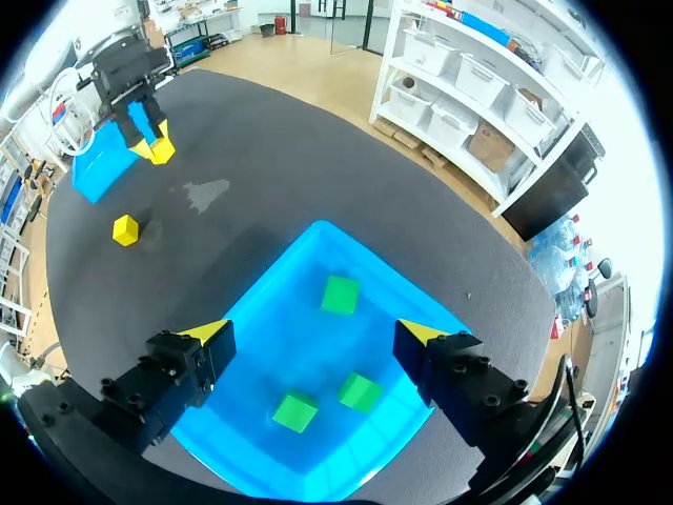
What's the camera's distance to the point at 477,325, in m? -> around 0.213 meters
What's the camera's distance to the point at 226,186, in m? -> around 0.278 meters
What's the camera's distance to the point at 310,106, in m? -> around 0.357 meters
